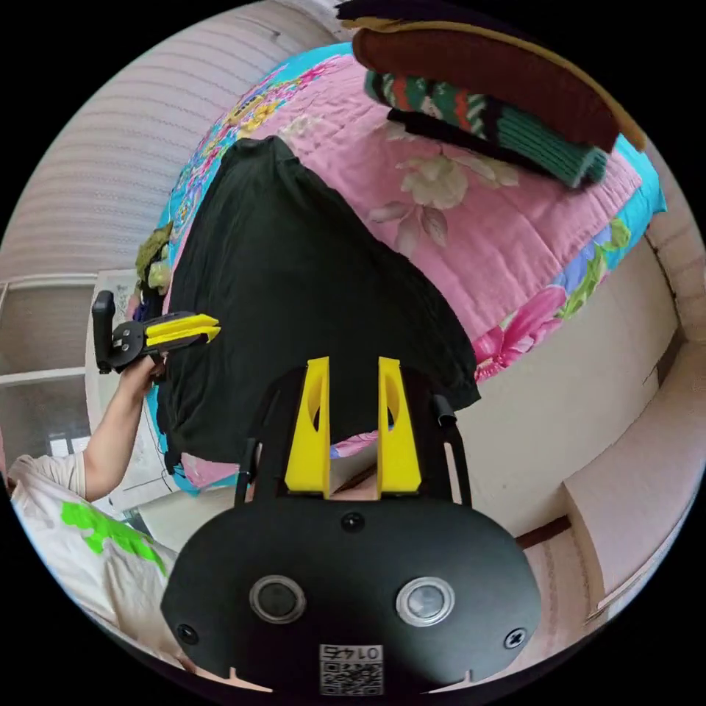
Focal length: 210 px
From the camera's viewpoint, the farther of the spot at pixel (218, 432) and the spot at pixel (430, 215) is the spot at pixel (218, 432).
Looking through the camera, the spot at pixel (232, 293) is about 0.398 meters away.
Between the spot at pixel (512, 227) and the spot at pixel (277, 350), the nearer to the camera turns out to be the spot at pixel (512, 227).
